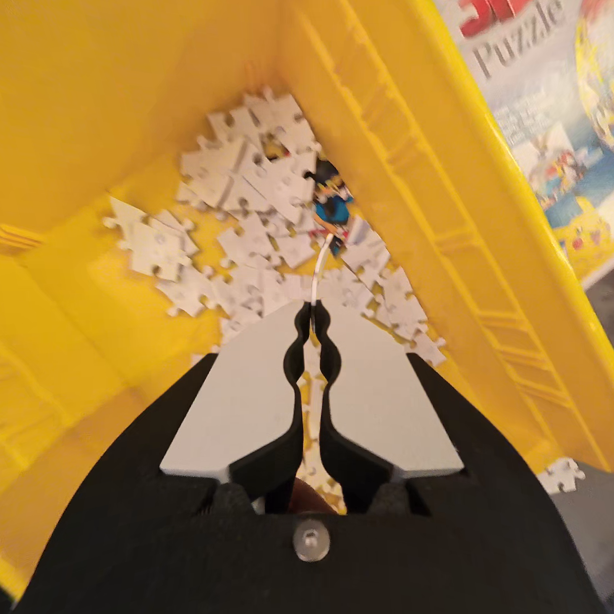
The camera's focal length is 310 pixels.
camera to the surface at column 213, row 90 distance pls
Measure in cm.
roughly 17.0 cm

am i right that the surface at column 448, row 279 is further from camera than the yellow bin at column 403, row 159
yes

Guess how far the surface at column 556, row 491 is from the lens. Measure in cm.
roughly 23.0 cm

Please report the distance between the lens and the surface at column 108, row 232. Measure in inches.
roughly 7.3 in

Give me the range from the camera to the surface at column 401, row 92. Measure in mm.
roughly 125 mm

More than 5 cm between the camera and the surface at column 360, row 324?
yes

